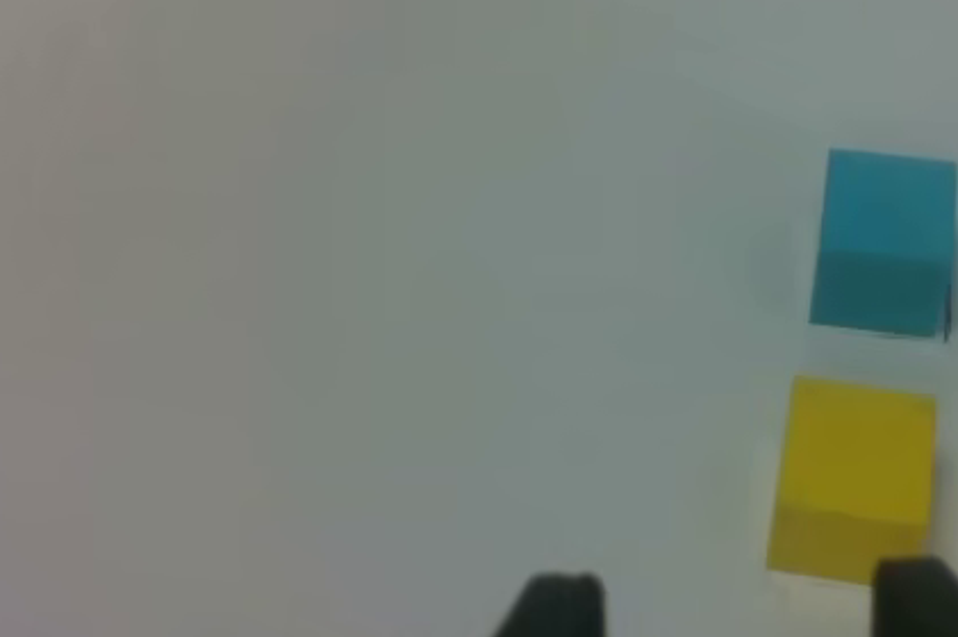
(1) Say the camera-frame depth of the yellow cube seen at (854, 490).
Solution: 14.2 in.
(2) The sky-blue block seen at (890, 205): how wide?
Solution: 1.6 in.
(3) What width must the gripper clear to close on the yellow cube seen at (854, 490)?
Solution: 1.5 in.
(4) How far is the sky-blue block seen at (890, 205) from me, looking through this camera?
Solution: 16.5 in.
